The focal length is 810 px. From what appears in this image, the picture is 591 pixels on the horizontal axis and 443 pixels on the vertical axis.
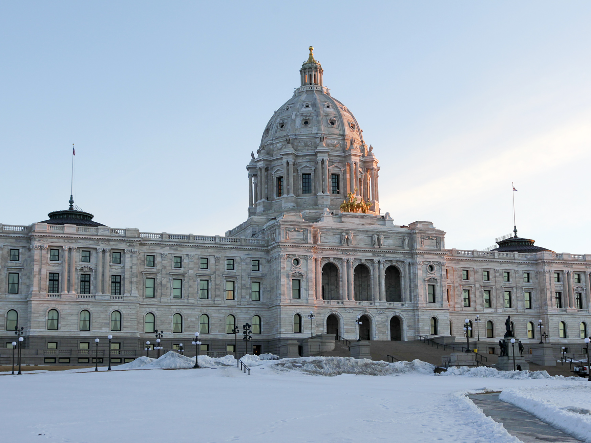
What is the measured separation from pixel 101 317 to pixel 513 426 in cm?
6024

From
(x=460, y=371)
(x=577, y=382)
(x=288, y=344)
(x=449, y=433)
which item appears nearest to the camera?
(x=449, y=433)

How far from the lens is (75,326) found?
78915 mm

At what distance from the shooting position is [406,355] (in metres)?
75.4

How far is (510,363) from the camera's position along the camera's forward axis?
62531mm

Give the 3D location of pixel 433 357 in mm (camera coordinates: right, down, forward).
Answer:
(12904, 12714, 76038)

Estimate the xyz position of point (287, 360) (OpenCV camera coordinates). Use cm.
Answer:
(-56, 1005, 5878)

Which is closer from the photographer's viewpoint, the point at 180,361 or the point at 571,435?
the point at 571,435

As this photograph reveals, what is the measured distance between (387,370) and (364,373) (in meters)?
2.56

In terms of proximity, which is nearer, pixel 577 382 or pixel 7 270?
pixel 577 382

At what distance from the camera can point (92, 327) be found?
7954 cm

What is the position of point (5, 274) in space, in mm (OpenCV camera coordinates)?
(-28015, 5166, 78678)

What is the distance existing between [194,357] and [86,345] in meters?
21.0

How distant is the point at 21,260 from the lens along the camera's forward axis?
79613 millimetres

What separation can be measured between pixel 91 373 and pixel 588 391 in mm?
29915

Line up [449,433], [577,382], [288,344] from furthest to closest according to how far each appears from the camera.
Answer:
[288,344] > [577,382] > [449,433]

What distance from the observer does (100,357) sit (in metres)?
77.3

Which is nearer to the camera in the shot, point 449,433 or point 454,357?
point 449,433

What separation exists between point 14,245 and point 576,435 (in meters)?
66.5

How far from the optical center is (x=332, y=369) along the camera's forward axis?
187 ft

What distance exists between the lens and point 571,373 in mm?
64521

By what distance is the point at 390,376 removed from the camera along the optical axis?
56.2 m

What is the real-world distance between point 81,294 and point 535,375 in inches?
1762
